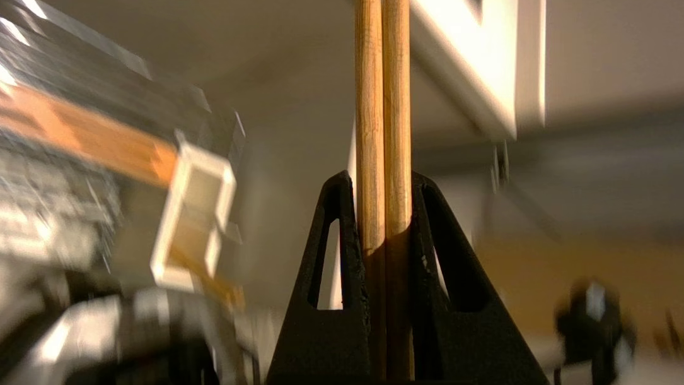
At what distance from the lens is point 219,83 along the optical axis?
1.982 feet

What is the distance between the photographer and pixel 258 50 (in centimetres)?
52.8

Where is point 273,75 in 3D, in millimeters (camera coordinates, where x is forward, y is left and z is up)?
(571, 95, 161)

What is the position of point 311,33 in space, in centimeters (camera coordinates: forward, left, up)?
(48.2, 3.6, 18.5)

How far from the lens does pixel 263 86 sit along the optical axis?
599 millimetres

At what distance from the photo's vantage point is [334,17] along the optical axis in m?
0.45

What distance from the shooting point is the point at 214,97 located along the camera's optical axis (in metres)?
0.63

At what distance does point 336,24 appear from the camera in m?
0.46

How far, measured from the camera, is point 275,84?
0.59 meters

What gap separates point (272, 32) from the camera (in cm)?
49.4

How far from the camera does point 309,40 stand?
1.619 ft
